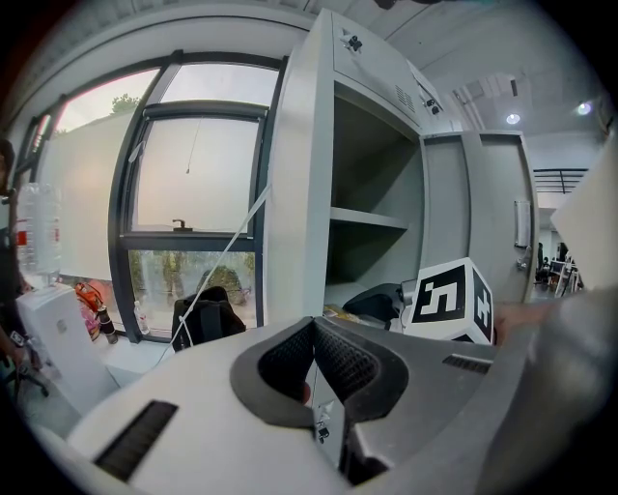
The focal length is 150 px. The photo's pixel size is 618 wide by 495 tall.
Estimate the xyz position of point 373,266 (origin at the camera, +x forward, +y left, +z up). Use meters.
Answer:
(0.428, -0.195, -0.061)

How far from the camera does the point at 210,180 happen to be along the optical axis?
679mm

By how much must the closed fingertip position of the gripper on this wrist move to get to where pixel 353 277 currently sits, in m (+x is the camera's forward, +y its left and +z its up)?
(0.402, -0.151, -0.061)

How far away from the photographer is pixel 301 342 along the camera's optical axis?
8.3cm

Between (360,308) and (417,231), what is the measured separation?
0.231 metres

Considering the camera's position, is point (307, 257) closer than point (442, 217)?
Yes

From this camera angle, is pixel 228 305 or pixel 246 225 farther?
pixel 246 225

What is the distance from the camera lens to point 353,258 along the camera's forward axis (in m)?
0.514

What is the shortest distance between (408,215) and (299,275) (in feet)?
1.026

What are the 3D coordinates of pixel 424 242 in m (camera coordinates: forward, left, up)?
(0.266, -0.245, 0.010)

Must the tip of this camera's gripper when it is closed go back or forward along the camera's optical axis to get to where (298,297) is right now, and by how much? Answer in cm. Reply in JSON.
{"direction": "forward", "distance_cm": 7.1}

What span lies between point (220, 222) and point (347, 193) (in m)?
0.674

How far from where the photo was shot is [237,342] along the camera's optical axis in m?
0.062

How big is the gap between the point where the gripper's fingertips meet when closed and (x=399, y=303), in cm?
12.5

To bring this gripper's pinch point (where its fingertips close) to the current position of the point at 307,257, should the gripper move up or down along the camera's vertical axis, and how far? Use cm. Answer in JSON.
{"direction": "up", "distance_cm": 4.1}

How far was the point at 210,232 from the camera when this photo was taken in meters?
0.708

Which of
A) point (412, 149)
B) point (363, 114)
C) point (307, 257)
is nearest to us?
point (307, 257)

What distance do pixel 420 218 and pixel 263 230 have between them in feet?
2.262

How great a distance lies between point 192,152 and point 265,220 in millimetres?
618

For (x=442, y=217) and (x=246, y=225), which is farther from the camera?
(x=246, y=225)

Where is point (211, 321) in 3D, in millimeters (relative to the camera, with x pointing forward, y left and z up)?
(505, 413, -315)

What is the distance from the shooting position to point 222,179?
0.703 meters

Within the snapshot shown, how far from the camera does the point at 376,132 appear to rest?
295 millimetres

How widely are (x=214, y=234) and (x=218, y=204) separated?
0.168m

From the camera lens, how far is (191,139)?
59.7 cm

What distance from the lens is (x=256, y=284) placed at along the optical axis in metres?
0.794

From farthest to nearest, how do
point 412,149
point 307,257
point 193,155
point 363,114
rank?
point 193,155, point 412,149, point 363,114, point 307,257
